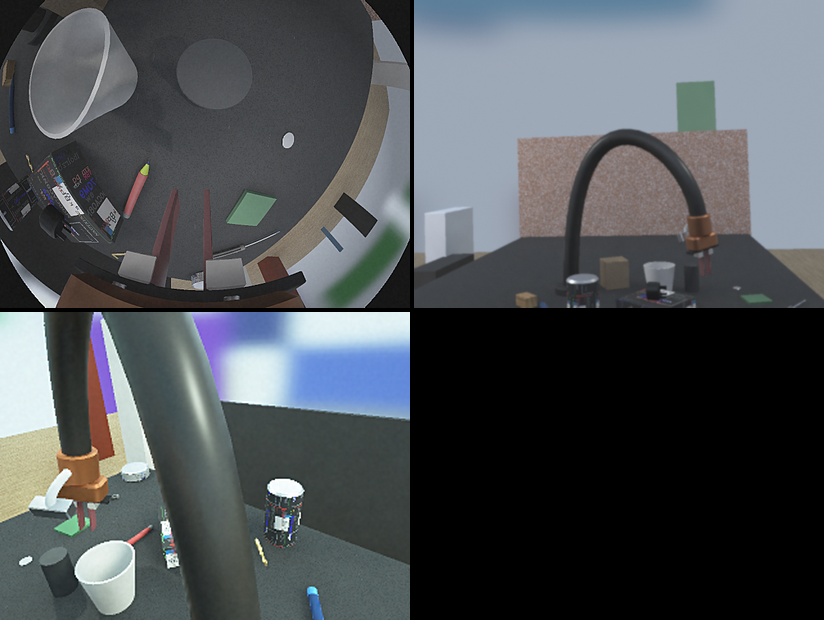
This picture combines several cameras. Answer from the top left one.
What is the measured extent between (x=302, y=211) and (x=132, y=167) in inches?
12.63

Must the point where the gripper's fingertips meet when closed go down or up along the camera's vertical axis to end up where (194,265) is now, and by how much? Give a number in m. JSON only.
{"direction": "down", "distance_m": 0.223}

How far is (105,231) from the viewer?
0.12 m

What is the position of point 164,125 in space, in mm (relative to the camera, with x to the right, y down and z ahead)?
(-41, -29, 134)

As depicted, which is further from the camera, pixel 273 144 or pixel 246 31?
pixel 273 144

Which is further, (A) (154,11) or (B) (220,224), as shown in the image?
(B) (220,224)

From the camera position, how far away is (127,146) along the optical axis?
136mm

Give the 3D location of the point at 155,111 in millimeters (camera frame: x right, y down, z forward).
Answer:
(-50, -42, 128)

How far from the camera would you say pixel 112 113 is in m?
0.12

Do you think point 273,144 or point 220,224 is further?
point 220,224

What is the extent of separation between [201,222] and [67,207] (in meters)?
0.19

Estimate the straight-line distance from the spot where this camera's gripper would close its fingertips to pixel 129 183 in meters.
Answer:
0.10

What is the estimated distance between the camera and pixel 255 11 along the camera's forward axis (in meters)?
0.10

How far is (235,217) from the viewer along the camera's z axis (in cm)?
18.4

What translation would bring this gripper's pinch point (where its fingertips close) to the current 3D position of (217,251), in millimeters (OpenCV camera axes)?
(36, 160, 130)

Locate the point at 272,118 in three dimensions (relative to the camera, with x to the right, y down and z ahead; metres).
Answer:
(0.080, -0.042, 0.146)

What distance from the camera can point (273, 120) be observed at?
0.15 meters

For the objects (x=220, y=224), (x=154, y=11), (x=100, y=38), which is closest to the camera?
(x=100, y=38)

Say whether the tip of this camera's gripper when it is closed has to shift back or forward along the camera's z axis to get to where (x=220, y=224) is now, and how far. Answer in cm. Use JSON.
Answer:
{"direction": "forward", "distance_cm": 9.9}

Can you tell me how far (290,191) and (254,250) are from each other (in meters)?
0.17

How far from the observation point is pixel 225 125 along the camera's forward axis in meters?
0.14

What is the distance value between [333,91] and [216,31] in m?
0.21

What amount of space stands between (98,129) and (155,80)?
8.5 cm

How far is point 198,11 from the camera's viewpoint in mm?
93

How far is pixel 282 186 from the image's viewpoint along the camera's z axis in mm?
186

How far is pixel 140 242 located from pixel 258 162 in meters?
0.24

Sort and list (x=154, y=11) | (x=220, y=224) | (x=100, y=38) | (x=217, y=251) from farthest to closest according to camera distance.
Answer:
(x=217, y=251) > (x=220, y=224) > (x=154, y=11) > (x=100, y=38)
